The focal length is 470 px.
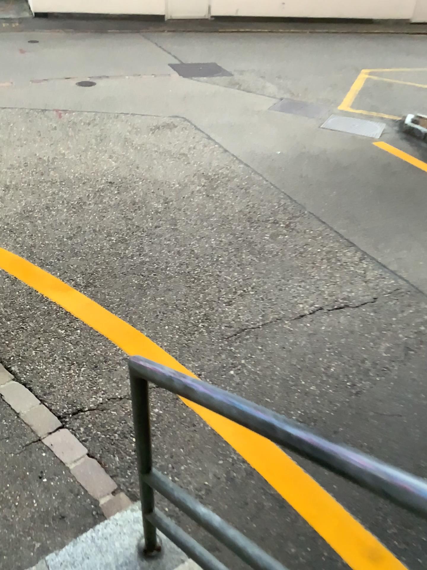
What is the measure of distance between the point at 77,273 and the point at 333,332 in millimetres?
1629

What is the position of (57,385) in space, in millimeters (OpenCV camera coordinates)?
(-753, 516, 2285)

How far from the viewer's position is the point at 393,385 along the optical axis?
2338mm

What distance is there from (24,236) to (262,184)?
6.64 ft

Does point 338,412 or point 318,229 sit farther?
point 318,229

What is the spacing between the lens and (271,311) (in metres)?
2.79

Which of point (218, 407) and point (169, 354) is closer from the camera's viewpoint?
point (218, 407)

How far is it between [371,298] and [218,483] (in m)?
1.56

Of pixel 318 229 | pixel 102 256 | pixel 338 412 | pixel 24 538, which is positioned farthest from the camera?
pixel 318 229

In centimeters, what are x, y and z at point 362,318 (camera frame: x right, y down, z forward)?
(87, 23, 274)

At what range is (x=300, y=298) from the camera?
9.50 ft

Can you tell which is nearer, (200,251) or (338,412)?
(338,412)

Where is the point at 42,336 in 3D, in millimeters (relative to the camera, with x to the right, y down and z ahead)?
(-929, 312, 2564)

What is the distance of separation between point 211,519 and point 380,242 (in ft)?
9.21

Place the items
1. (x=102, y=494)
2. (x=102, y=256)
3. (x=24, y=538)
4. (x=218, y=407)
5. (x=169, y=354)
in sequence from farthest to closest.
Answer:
(x=102, y=256) > (x=169, y=354) > (x=102, y=494) > (x=24, y=538) > (x=218, y=407)

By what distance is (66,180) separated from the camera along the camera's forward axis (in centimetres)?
409

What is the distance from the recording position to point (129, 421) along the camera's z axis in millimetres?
2148

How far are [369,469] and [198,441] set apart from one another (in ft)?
5.17

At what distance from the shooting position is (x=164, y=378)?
0.92 meters

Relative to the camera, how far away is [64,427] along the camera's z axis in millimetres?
2088

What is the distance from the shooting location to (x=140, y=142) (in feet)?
15.9

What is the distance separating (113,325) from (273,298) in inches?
38.7

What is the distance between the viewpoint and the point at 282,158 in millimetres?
4672
